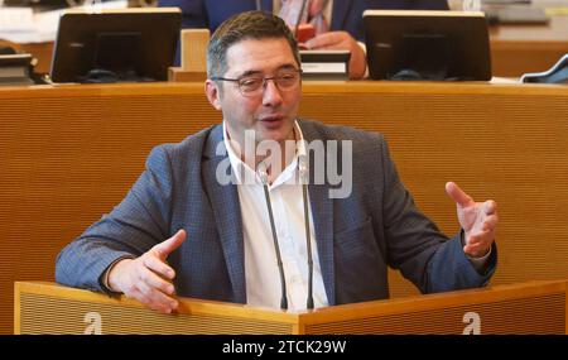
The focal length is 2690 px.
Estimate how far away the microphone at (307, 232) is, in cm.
608.8
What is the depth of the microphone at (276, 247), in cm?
595.5
